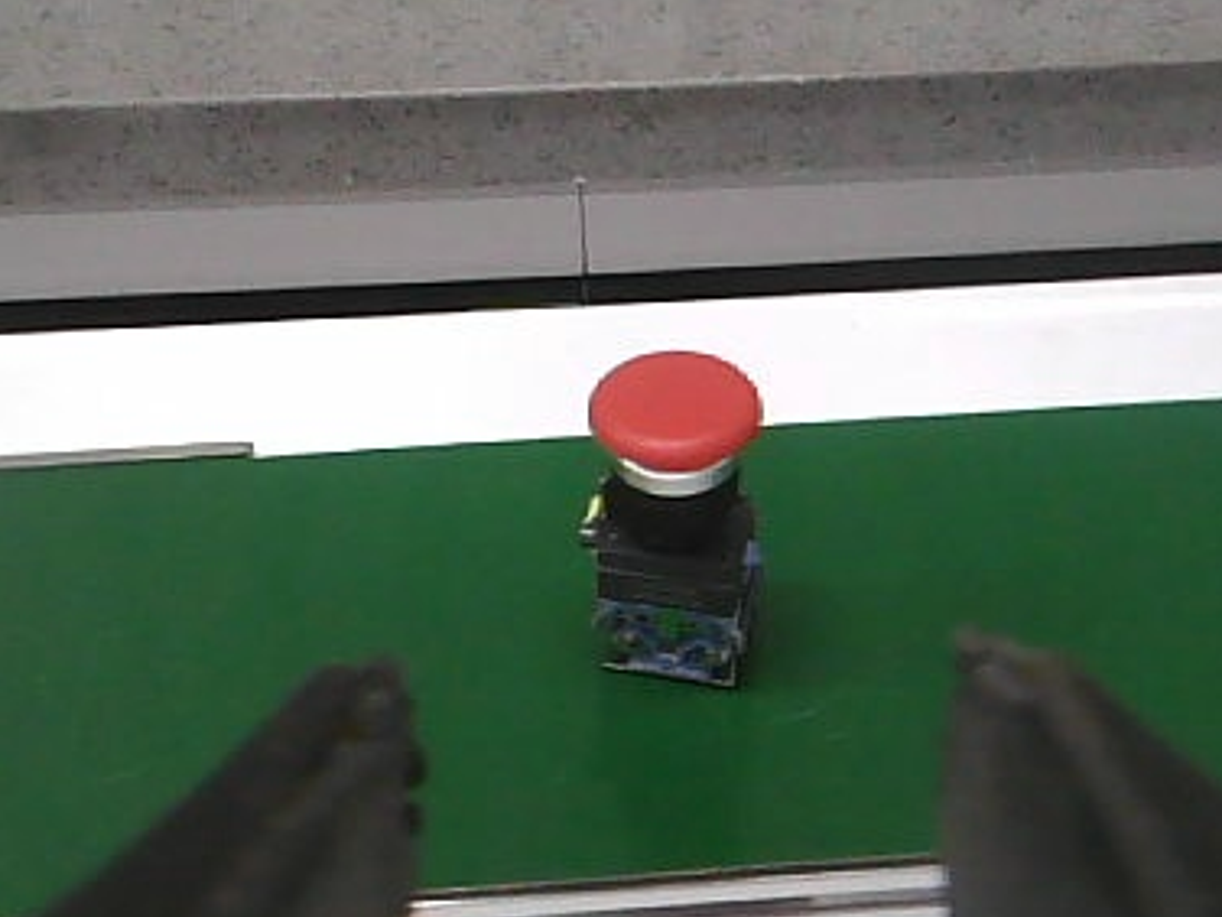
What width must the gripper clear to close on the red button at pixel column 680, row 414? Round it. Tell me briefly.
Somewhere near 4 centimeters.

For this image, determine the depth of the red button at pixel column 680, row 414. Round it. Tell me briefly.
Approximately 34 centimeters.

